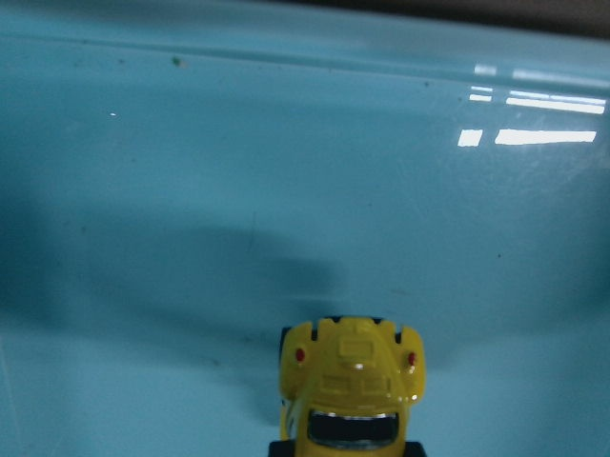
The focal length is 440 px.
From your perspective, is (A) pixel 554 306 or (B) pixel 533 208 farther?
(A) pixel 554 306

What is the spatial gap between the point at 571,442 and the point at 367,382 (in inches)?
7.30

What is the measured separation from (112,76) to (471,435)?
241 mm

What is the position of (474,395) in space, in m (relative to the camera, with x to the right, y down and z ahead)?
(0.085, 0.086, 0.224)

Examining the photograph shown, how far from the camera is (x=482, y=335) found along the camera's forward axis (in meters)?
0.210

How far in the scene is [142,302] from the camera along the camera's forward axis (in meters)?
0.192

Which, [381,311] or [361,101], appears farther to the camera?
[381,311]

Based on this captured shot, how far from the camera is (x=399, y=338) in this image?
150mm

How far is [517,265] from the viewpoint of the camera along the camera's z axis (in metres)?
0.196

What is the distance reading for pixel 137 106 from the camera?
6.35 inches

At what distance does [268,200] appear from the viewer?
7.00 inches

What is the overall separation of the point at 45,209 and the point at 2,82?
0.159 ft

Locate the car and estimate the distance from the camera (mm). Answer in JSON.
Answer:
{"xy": [353, 381], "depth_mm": 130}

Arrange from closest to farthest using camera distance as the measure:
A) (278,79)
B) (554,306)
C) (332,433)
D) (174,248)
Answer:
(332,433) < (278,79) < (174,248) < (554,306)

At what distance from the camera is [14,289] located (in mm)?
186

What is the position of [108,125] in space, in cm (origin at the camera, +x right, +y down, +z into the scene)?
(-7.3, -3.8, 16.3)

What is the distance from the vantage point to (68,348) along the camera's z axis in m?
0.199

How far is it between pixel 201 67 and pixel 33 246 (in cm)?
10.0
